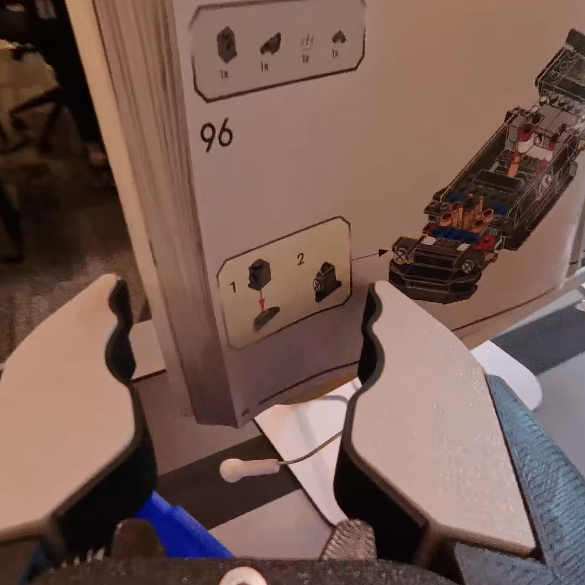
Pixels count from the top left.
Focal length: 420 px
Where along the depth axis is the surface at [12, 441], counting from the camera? ~66 mm
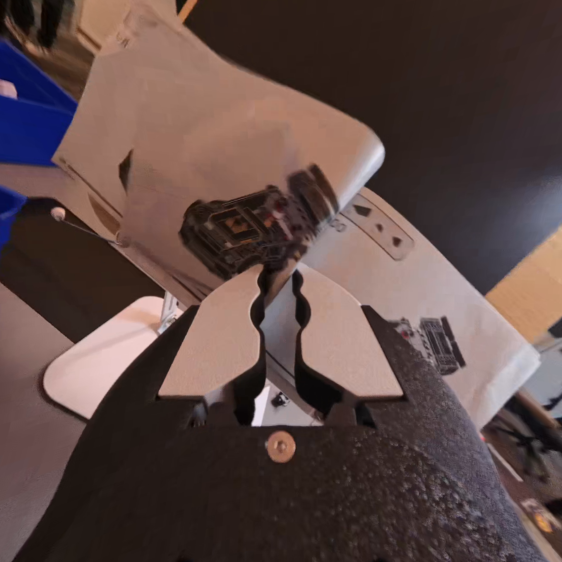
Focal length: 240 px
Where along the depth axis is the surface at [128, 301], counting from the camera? ~320 mm
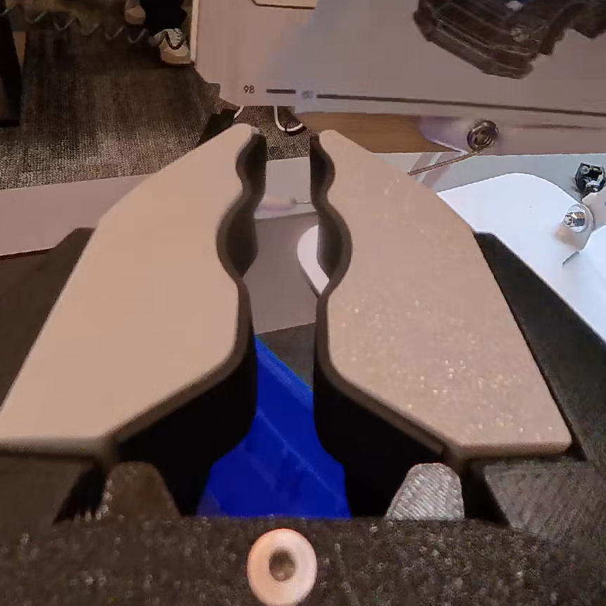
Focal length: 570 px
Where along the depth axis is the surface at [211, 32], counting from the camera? ~165 mm
